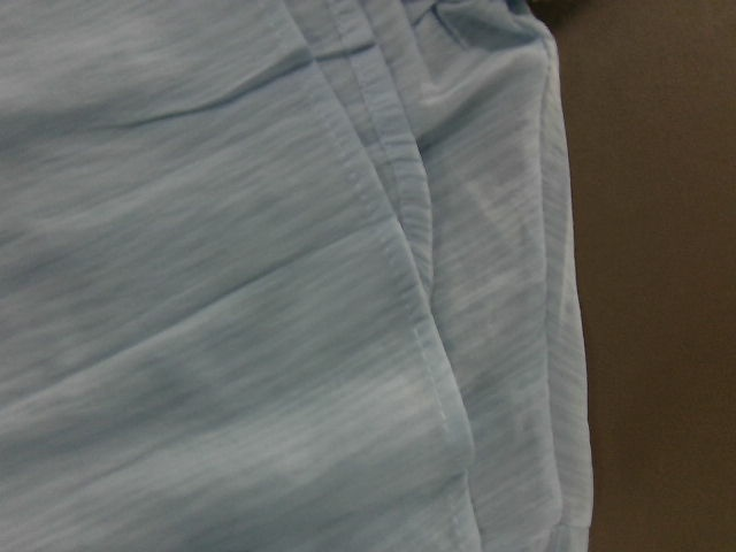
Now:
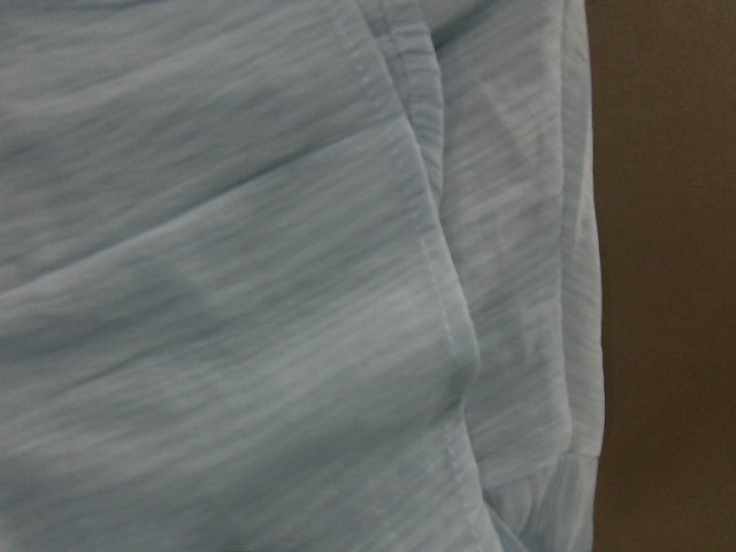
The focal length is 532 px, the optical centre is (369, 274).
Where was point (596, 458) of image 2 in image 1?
[586, 529]
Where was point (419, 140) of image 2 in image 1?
[409, 239]
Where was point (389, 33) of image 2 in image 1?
[378, 142]
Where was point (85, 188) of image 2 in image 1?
[104, 295]
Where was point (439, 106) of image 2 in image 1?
[427, 207]
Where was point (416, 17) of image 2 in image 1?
[403, 128]
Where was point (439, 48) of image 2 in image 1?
[426, 151]
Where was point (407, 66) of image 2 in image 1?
[396, 172]
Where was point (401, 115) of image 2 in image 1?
[392, 217]
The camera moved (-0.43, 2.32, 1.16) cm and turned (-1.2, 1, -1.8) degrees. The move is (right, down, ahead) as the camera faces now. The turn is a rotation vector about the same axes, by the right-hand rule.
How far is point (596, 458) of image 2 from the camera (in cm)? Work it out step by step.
In image 1: (586, 529)
Lens distortion: small
Without the rotation = (586, 529) rotated by (1.2, -1, 1.8) degrees = (565, 520)
Shift in y = 520 - 458 = 62 px
Pixels from centre = 520 - 274 = 246 px
Depth = (focal length * move down - pixels from centre * move ahead) / shift = (532 * 2.32 - 246 * 1.16) / 62 = (1234.24 - 285.36) / 62 = 948.88 / 62 = 15.3 cm
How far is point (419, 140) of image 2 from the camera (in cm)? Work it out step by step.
In image 1: (409, 239)
Lens distortion: small
Without the rotation = (409, 239) rotated by (1.2, -1, 1.8) degrees = (401, 229)
Shift in y = 229 - 140 = 89 px
Pixels from centre = 229 - 274 = -45 px
Depth = (focal length * move down - pixels from centre * move ahead) / shift = (532 * 2.32 - (-45) * 1.16) / 89 = (1234.24 - (-52.2)) / 89 = 1286.44 / 89 = 14.5 cm
